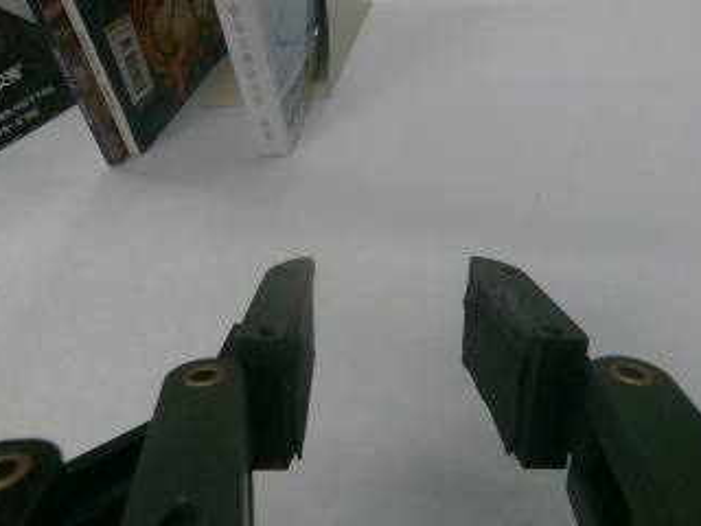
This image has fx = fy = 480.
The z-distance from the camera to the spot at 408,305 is 6.4 inches.
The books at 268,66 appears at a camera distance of 7.8 inches.
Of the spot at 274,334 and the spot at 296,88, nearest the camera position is the spot at 274,334.
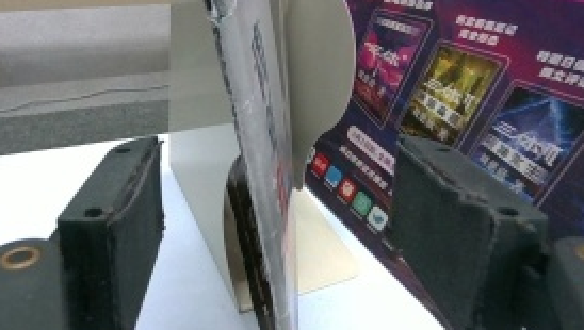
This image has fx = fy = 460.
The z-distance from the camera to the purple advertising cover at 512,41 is 9.0 inches.
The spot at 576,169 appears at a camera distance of 8.4 inches.
